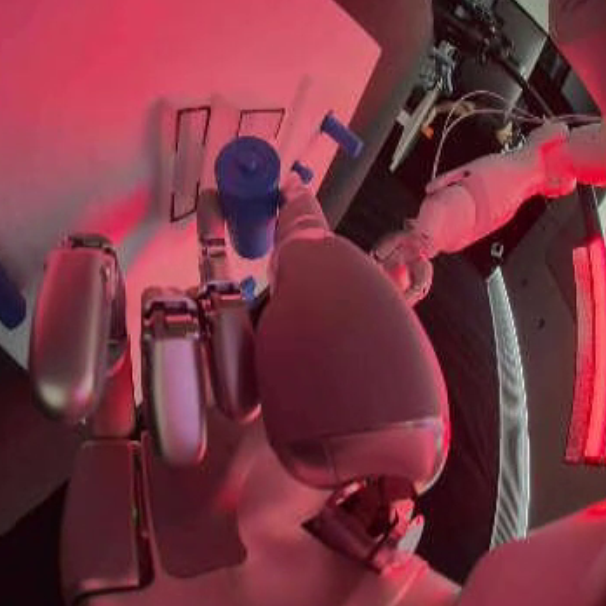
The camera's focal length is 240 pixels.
| distant one of point 377,75, point 136,133 | Point 377,75. |
| point 187,129 depth | 8.6 centimetres. |
| Euclidean point 101,157–point 439,65 | 146.0 centimetres. |
| depth reading for point 101,157 | 6.7 centimetres. |
| point 439,65 depth | 86.6 centimetres. |
